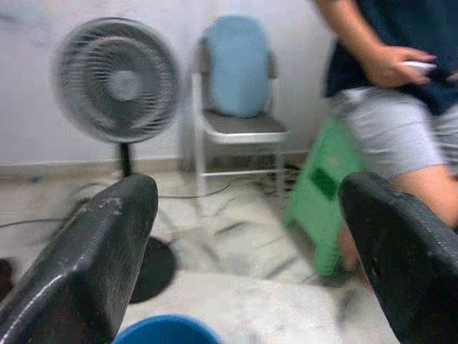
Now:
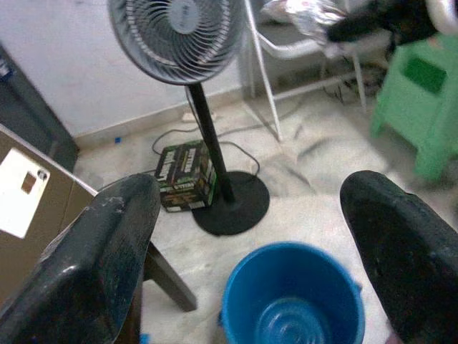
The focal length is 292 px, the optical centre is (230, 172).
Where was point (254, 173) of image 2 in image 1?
[168, 241]
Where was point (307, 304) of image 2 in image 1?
out of view
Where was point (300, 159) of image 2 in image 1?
[217, 236]
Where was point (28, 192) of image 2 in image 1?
out of view
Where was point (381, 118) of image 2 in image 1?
[292, 212]
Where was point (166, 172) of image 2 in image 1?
hidden
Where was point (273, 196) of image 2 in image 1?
[181, 268]
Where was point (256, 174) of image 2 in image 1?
[169, 243]
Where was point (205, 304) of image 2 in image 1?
out of view
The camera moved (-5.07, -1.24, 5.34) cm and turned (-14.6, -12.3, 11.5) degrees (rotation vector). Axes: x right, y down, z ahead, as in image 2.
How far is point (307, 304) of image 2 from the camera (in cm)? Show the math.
In image 1: out of view, so can't triangulate
Depth ≈ 75.4 cm
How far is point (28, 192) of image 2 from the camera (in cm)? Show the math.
In image 1: out of view, so can't triangulate
Depth ≈ 31.3 cm
